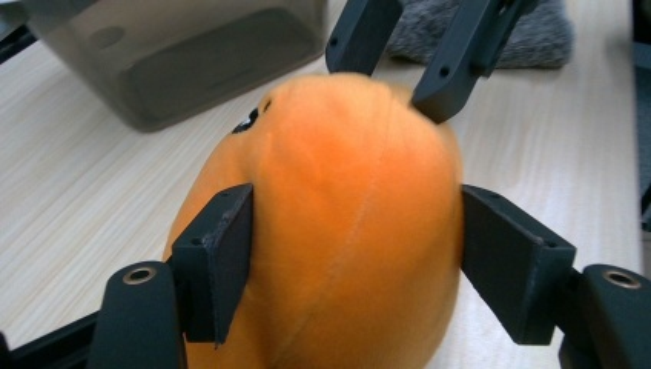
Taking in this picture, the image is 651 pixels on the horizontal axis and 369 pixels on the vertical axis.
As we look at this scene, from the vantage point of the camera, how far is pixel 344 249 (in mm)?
88

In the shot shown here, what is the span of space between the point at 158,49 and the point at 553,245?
254 mm

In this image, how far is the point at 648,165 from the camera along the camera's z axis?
0.929 meters

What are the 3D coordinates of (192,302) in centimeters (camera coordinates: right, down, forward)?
(-2.7, 2.4, 6.7)

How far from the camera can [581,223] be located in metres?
0.194

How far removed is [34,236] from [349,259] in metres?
0.257

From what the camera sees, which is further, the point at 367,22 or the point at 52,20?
the point at 52,20

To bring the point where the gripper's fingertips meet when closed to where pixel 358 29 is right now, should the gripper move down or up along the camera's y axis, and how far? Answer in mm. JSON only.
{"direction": "up", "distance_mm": 61}

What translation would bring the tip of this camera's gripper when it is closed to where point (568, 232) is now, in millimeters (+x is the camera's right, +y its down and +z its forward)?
(131, 22, 79)

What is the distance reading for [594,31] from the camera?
0.292 metres

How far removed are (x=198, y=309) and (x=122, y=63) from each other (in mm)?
222

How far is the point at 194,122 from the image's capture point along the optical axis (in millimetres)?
281

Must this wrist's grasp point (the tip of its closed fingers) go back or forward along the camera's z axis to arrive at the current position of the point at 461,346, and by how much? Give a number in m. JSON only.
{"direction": "forward", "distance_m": 0.052}

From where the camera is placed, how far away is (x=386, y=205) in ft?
0.263

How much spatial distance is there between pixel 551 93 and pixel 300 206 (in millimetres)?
257

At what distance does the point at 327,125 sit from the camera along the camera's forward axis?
107mm

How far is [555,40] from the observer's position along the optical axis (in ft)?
0.821

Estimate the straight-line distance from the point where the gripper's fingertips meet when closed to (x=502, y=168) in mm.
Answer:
155

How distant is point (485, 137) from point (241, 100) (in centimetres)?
19.9

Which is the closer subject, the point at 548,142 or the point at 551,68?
the point at 548,142

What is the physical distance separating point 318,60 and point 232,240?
26.5 centimetres

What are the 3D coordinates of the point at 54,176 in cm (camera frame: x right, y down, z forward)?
(-21.5, -0.6, 26.4)

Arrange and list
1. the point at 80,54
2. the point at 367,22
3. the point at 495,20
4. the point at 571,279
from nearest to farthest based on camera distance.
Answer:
the point at 571,279 → the point at 495,20 → the point at 367,22 → the point at 80,54

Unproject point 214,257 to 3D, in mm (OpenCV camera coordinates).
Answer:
(-22, 15, 66)

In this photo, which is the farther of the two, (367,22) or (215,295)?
(367,22)

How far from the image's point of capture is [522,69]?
274 mm

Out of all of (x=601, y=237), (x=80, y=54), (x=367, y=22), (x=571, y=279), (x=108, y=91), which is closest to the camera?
(x=571, y=279)
